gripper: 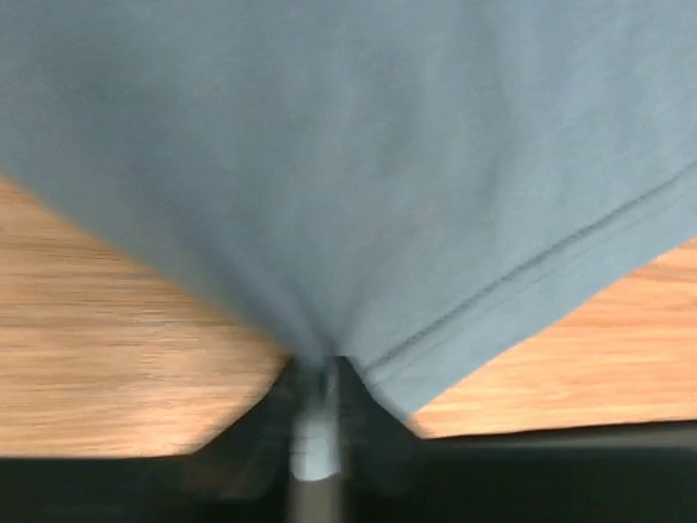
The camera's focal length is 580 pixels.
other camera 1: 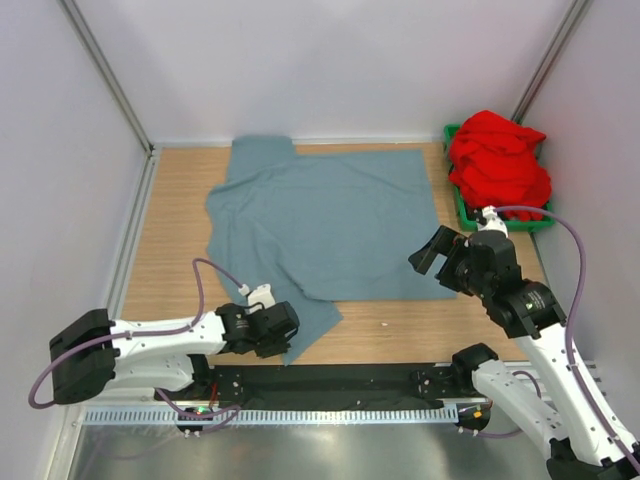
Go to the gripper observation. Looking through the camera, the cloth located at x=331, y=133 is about 12.5 centimeters away.
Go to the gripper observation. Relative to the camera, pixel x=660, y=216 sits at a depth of 16.3 centimeters.
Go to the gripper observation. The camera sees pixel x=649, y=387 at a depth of 20.3 centimeters.
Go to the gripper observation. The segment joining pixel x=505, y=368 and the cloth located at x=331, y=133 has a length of 9.4 centimeters.
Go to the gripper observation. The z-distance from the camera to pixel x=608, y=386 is 19.5 centimeters.
